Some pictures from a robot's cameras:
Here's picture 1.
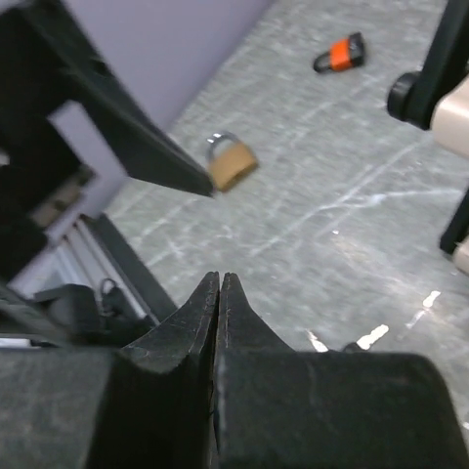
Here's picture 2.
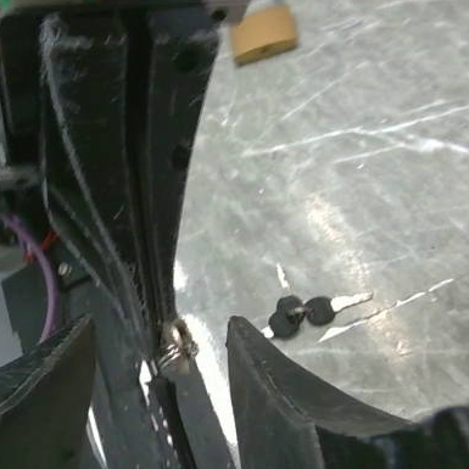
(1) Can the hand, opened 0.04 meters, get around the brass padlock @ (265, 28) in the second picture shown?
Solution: no
